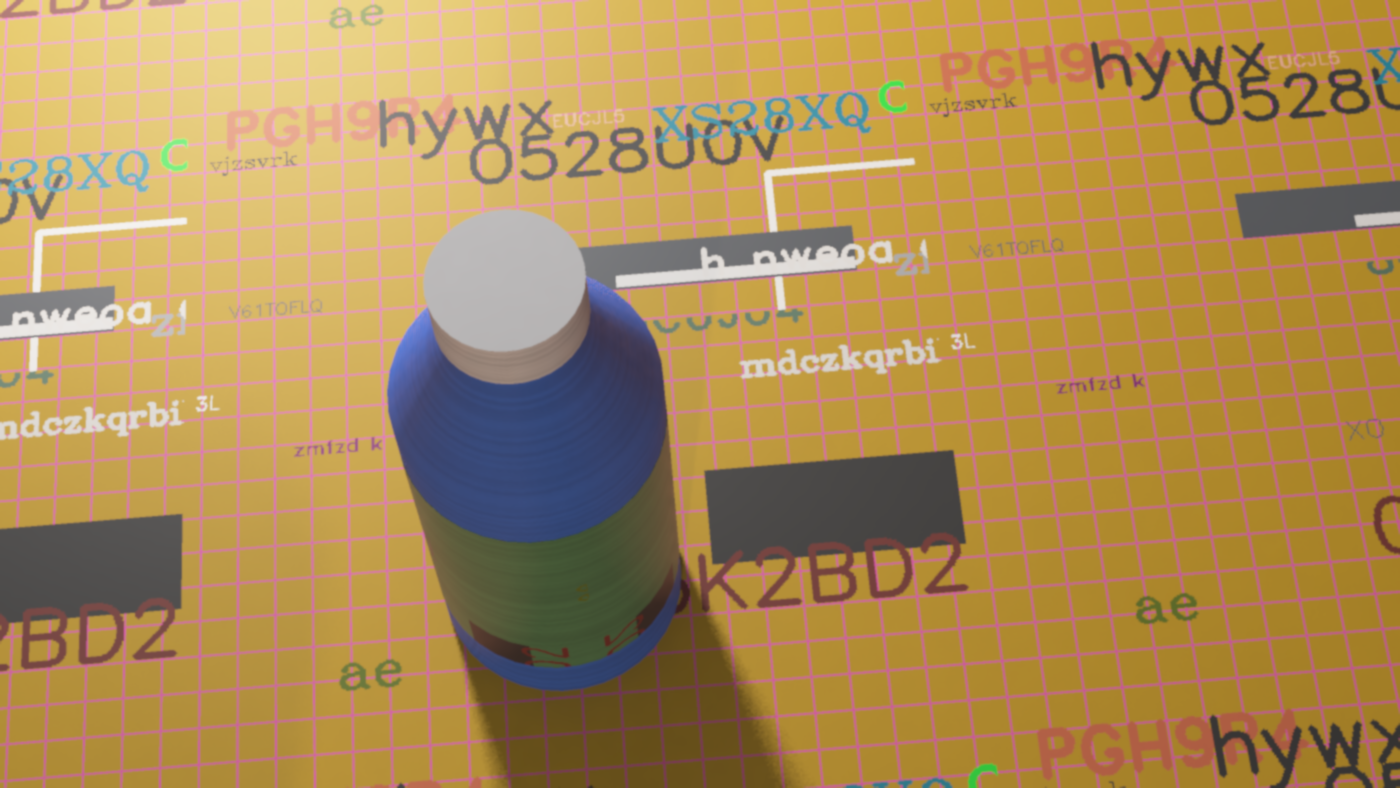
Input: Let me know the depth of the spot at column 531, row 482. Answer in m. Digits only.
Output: 0.498
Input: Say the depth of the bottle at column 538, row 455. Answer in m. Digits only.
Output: 0.494
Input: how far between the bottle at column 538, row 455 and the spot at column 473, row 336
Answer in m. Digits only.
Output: 0.034
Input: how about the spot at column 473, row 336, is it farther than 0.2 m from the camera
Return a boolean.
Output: True
